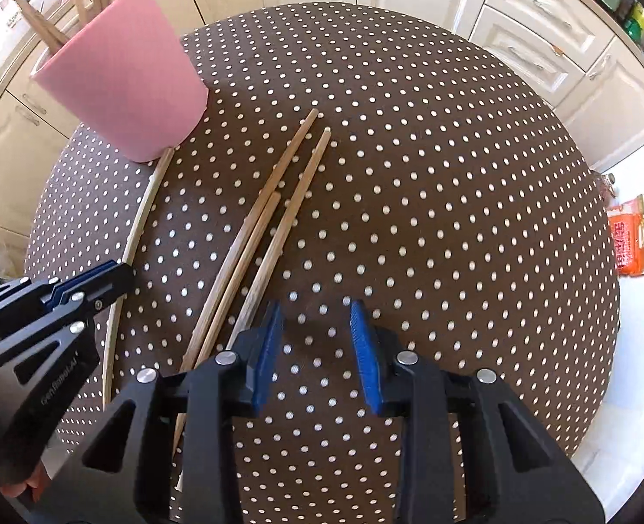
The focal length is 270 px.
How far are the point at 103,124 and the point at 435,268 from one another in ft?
0.625

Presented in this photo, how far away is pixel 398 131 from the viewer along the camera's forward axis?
0.420 feet

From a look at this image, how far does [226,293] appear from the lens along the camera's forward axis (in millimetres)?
122

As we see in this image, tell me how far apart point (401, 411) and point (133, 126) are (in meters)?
0.179

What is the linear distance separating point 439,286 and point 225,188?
118 mm

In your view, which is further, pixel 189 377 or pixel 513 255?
pixel 513 255

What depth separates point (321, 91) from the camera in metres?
0.135

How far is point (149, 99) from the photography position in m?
0.100

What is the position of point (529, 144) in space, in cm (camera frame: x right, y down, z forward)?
(13.9, -7.4, 12.4)

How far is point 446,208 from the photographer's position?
0.122m

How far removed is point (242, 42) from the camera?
5.74 inches

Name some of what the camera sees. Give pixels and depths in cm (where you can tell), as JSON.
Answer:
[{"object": "orange packet", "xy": [629, 242]}, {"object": "cup", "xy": [129, 81], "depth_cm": 8.1}]

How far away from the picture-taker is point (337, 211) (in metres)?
0.124

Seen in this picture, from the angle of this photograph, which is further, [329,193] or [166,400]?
[329,193]

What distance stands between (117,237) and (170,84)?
97 millimetres

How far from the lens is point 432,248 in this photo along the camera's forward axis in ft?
0.392

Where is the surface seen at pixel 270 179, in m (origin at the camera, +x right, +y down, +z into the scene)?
(-0.026, -0.041, 0.129)
